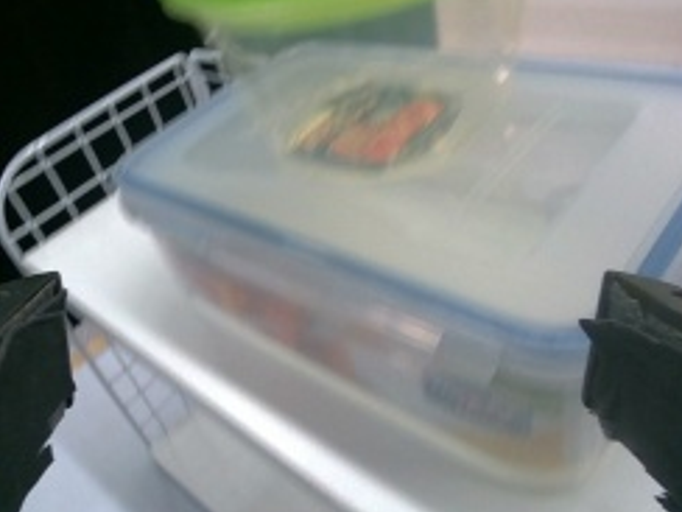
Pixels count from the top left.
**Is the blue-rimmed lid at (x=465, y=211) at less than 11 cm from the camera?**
no

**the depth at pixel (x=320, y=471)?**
19.0 cm

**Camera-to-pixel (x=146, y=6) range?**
133.1 cm

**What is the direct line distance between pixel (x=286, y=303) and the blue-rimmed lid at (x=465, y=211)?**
6.4 cm

